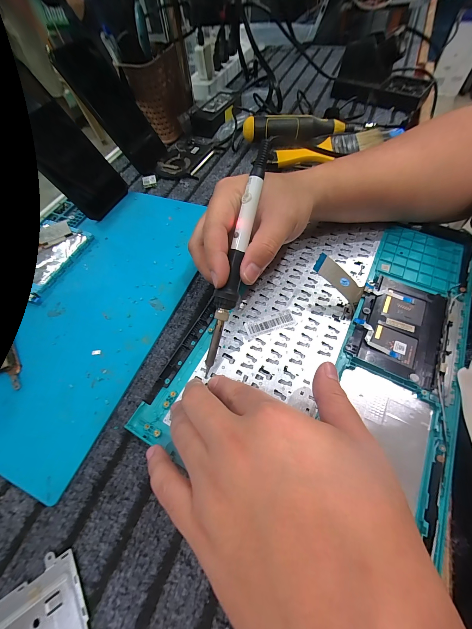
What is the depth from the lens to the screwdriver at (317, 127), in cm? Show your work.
Opposite edges: (242, 127), (376, 127)
True span parallel to the image plane ≈ 21.2 cm
Apparent span = 376 - 242 = 134 px
Focal length ≈ 250 px
Depth = focal length * true span / apparent span = 250 * 21.2 / 134 = 39.6 cm
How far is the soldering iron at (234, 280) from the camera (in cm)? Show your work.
Opposite edges: (270, 146), (205, 376)
True span parallel to the image plane ≈ 20.5 cm
Apparent span = sqrt((270 - 205)^2 + (376 - 146)^2) = 239 px
Depth = focal length * true span / apparent span = 250 * 20.5 / 239 = 21.4 cm
